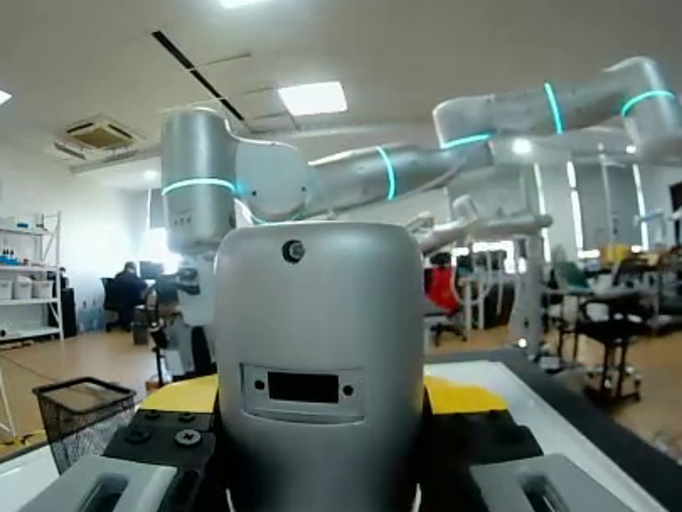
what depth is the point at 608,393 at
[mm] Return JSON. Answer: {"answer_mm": 1680}
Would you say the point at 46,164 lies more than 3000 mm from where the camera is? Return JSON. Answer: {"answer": true}
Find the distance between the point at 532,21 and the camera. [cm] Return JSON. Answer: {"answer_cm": 193.6}
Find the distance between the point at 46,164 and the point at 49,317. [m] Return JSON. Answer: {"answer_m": 2.144}
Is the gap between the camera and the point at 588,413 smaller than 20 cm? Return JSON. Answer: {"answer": false}
